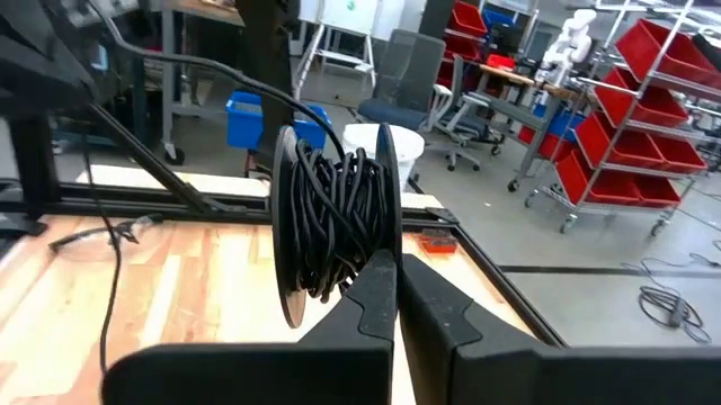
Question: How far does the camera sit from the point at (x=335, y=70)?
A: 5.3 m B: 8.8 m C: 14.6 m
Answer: A: 5.3 m

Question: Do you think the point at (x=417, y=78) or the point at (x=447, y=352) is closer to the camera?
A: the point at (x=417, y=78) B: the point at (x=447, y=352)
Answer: B: the point at (x=447, y=352)

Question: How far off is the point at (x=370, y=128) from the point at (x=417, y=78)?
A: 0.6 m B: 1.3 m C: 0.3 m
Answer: B: 1.3 m

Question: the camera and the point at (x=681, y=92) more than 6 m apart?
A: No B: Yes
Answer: A: No

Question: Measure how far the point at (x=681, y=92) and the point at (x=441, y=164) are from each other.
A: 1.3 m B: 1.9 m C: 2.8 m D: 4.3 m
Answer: B: 1.9 m

